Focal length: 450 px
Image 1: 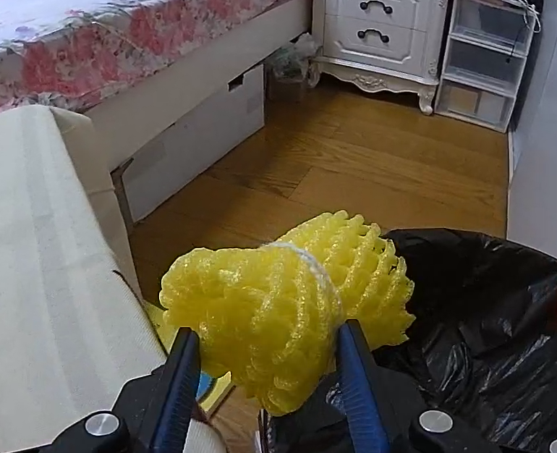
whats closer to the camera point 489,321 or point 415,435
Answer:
point 415,435
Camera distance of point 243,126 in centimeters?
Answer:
141.9
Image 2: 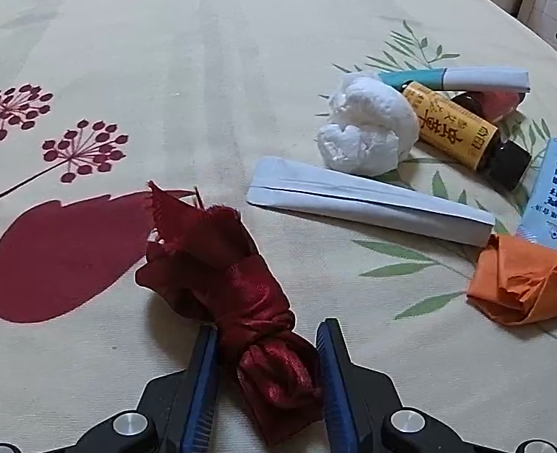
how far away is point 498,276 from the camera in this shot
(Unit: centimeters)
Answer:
14.5
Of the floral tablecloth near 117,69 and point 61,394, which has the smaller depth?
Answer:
point 61,394
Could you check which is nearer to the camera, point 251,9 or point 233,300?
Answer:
point 233,300
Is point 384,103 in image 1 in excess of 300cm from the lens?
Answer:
No
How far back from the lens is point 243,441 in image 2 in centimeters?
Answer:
10.9
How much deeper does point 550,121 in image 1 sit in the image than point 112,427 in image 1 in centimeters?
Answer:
85.0
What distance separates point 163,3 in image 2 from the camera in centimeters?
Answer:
30.2
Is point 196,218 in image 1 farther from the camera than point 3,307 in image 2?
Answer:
Yes
